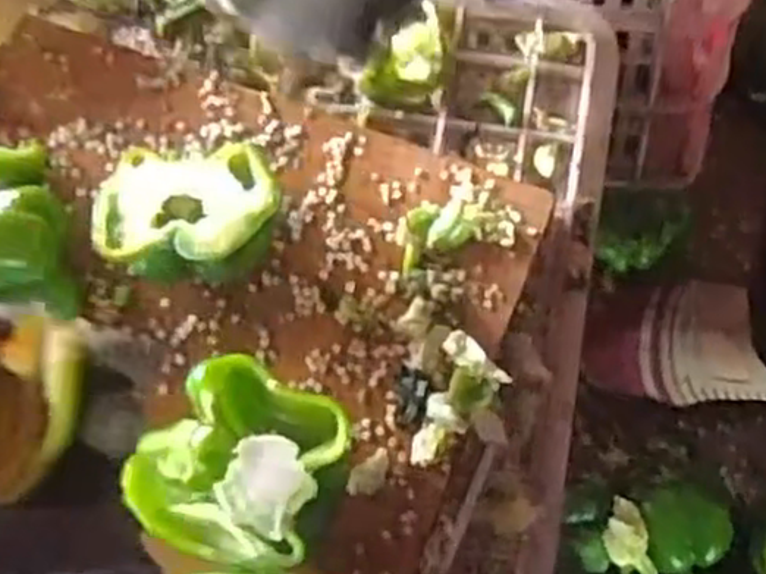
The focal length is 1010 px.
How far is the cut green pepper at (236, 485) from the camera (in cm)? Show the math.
Endpoints: (269, 372), (170, 561)
Real span ≈ 9.1 cm
Span in the image = sqrt((269 - 170)^2 + (561 - 372)^2) = 213 px
Distance = focal length * real span / span in the image = 1010 * 9.1 / 213 = 43.2 cm
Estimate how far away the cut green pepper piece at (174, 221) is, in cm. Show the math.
Endpoints: (90, 213), (280, 213)
Real span ≈ 8.5 cm
Span in the image = 280 - 90 = 190 px
Distance = focal length * real span / span in the image = 1010 * 8.5 / 190 = 45.2 cm
